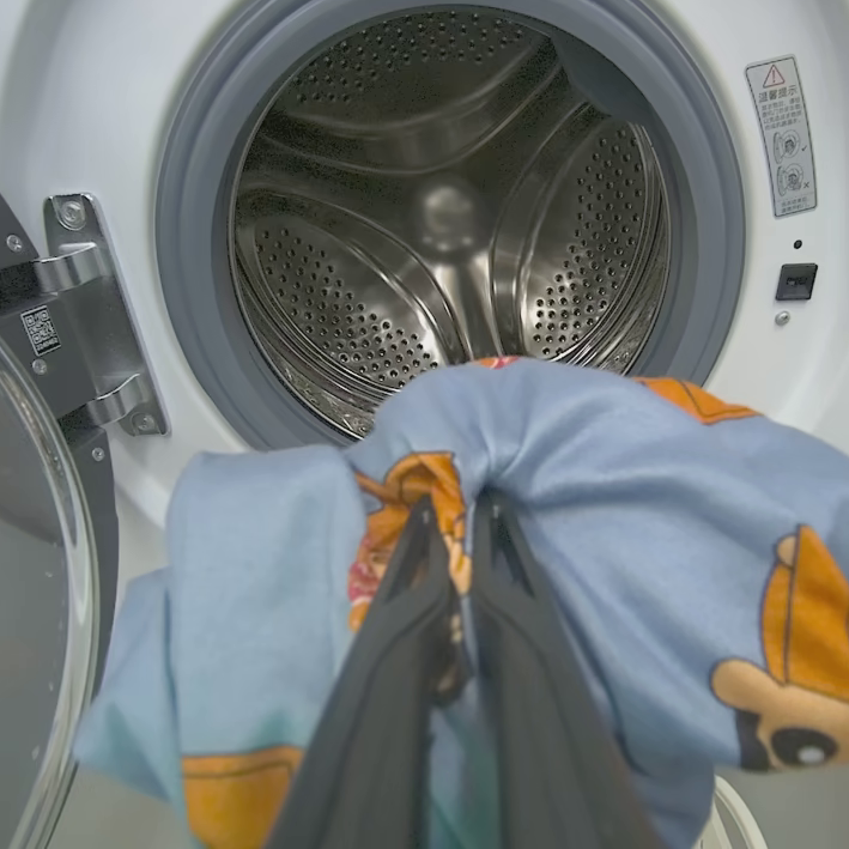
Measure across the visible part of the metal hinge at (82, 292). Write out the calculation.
True span ~ 13.0 cm
Opposite edges: (51, 196), (128, 432)
Apparent span = sqrt((128 - 51)**2 + (432 - 196)**2) = 248 px
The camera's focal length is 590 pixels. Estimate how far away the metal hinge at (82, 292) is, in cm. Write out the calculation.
Depth = focal length * true span / apparent span = 590 * 13.0 / 248 = 30.9 cm
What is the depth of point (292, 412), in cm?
37.2
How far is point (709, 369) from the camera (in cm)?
35.8
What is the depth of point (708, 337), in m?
0.350
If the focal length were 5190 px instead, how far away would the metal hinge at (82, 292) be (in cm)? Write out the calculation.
Depth = focal length * true span / apparent span = 5190 * 13.0 / 248 = 272.1 cm
